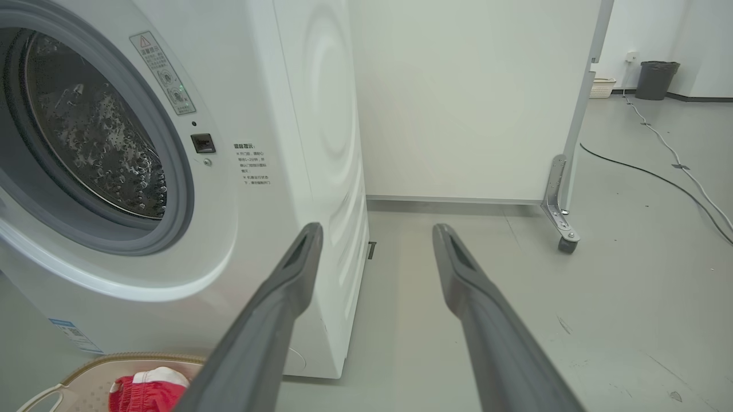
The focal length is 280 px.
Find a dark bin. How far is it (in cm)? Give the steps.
Pixel: (657, 70)
Edge pixels: (639, 76), (670, 82)
Apparent size = √((670 - 639)² + (82 - 76)²) = 32 px
Actual size ≈ 23.7 cm
Distance from the camera = focal length · actual size / apparent size = 280 · 23.7 / 32 = 207.4 cm
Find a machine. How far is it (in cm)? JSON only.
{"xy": [181, 150], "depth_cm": 29.8}
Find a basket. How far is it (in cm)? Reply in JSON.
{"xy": [82, 389], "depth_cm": 40.4}
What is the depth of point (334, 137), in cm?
43.5
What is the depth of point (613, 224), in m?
0.849
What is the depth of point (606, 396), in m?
0.448
